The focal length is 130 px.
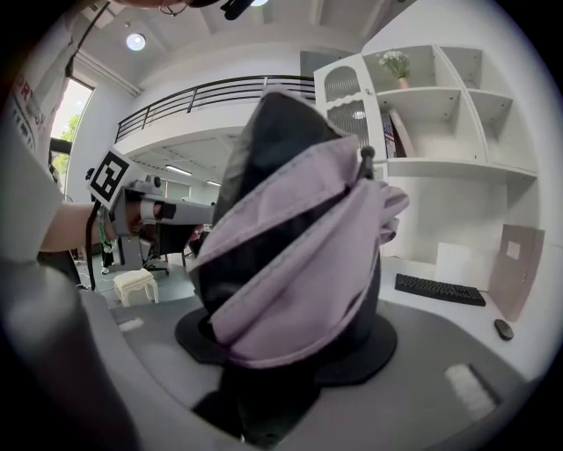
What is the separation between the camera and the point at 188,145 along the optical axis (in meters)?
2.634

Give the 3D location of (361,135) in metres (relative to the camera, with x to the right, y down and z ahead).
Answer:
(0.322, -0.369, 0.449)

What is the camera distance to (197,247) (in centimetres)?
122.2

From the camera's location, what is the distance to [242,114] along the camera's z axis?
1.760 metres

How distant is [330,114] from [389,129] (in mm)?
286

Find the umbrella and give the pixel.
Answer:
(294, 263)

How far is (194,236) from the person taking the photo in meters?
0.190

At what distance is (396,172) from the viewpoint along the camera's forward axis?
1.529 feet

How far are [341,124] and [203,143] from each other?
3336mm

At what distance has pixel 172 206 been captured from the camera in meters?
0.135

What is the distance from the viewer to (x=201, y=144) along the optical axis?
2.613m

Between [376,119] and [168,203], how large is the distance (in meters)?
0.701

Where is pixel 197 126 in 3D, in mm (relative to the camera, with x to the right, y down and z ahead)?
(-1546, -1734, 1810)

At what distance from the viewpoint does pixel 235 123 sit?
1797 mm

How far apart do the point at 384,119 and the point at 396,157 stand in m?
0.194
